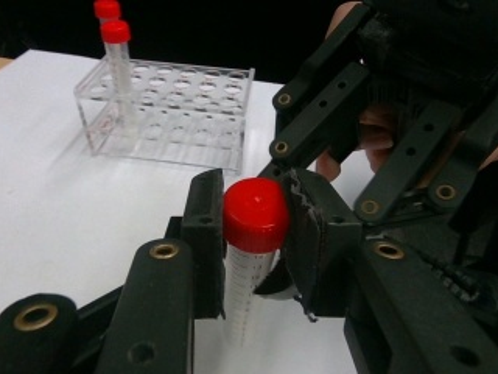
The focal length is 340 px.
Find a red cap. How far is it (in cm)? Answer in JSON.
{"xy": [257, 220], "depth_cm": 8.6}
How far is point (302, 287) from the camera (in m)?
0.082
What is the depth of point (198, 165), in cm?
33.4
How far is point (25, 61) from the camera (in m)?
0.485
